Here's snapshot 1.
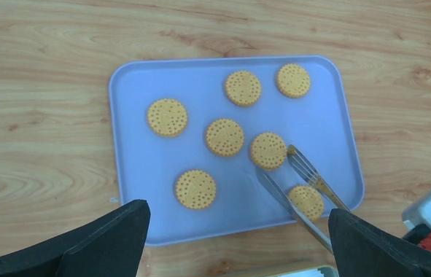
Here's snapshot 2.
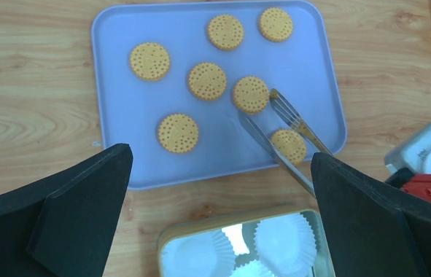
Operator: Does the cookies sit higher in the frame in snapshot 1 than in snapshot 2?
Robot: No.
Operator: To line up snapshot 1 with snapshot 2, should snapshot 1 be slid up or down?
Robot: Up.
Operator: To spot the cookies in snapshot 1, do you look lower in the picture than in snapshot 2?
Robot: Yes.
